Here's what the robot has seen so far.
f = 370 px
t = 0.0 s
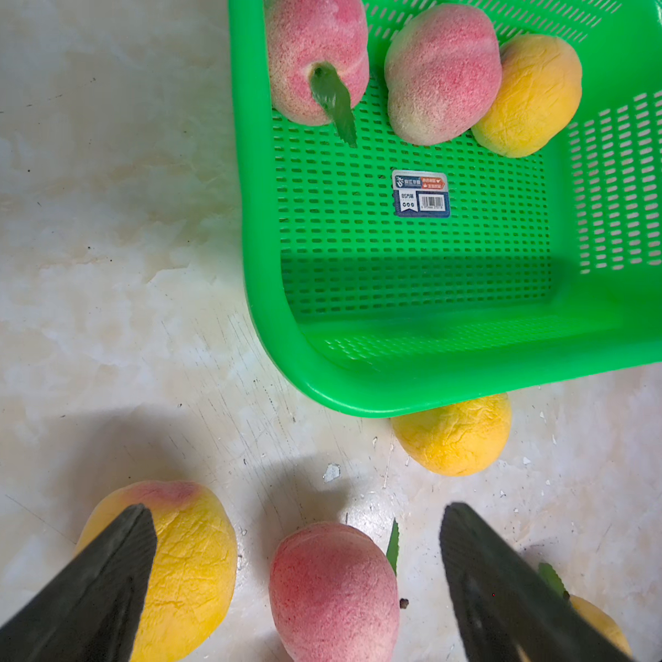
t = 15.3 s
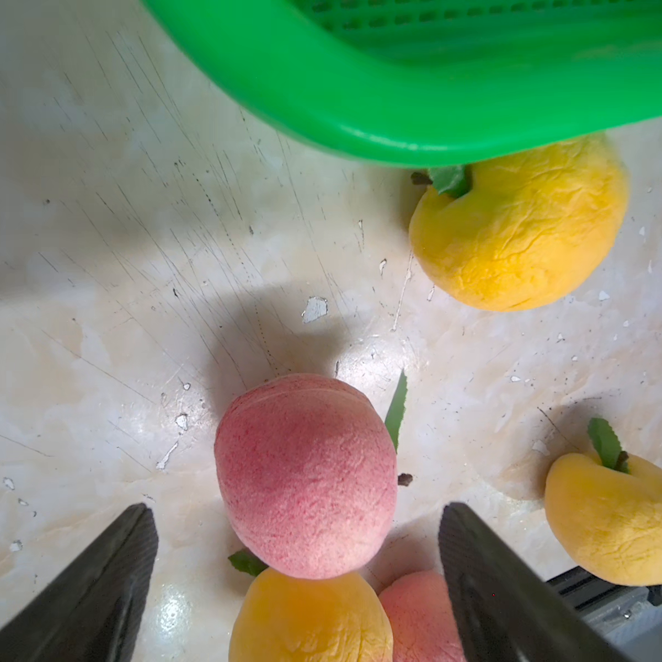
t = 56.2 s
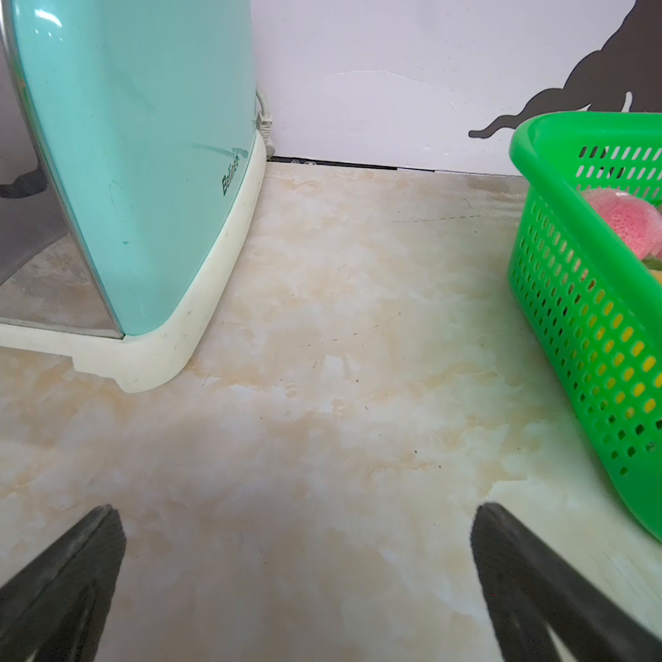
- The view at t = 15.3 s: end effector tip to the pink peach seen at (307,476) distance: 29 mm
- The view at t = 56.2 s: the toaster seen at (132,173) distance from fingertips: 129 mm
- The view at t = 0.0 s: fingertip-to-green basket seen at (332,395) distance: 66 mm
